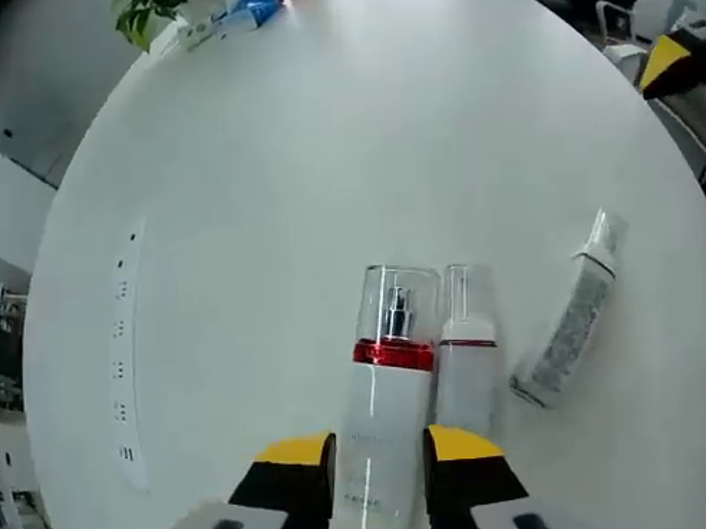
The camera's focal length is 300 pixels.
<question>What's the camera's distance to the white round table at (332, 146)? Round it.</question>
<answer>23 centimeters</answer>
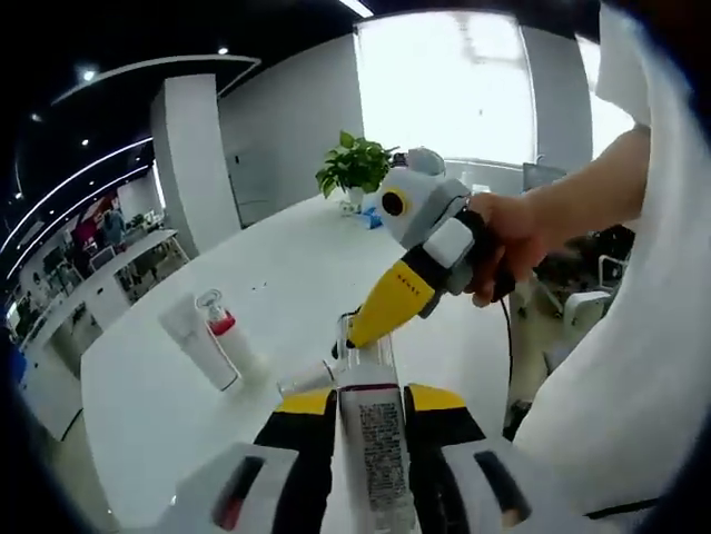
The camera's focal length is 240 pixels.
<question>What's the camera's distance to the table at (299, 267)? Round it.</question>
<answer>67 centimeters</answer>
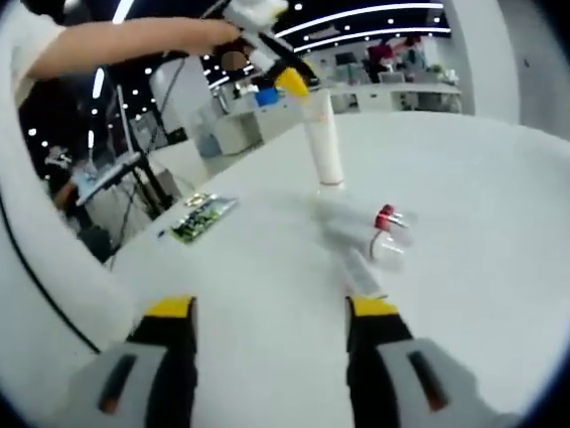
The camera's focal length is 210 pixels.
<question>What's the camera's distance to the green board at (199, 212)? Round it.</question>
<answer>47 centimeters</answer>
